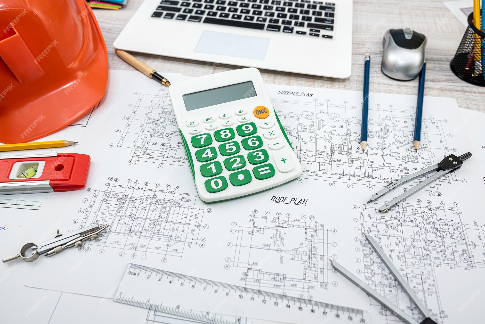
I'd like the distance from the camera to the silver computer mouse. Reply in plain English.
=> The distance between the lens and the silver computer mouse is 56.1 cm.
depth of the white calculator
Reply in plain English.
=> The depth at the white calculator is 48.7 cm.
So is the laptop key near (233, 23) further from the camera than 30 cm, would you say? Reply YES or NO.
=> YES
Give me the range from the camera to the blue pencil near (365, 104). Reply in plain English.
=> Seen from the camera, the blue pencil near (365, 104) lies at a depth of 53.8 cm.
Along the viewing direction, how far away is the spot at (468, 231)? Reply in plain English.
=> In this image, the depth of the spot at (468, 231) is roughly 44.5 cm.
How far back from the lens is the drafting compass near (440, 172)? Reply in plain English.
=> In camera coordinates, the drafting compass near (440, 172) has a depth of 48.1 cm.
